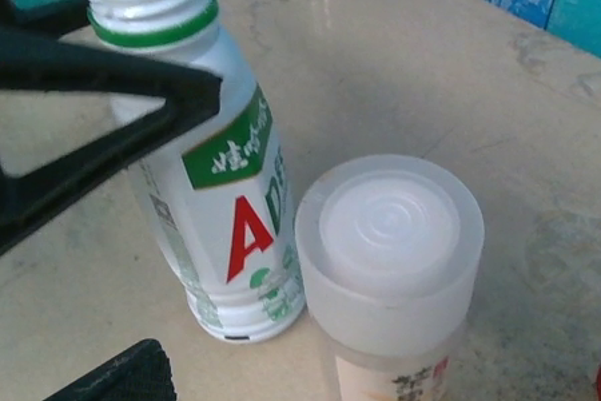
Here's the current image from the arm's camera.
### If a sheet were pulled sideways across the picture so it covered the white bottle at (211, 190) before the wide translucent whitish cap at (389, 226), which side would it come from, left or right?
left

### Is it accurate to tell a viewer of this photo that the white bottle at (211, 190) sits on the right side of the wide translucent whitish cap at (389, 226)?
no

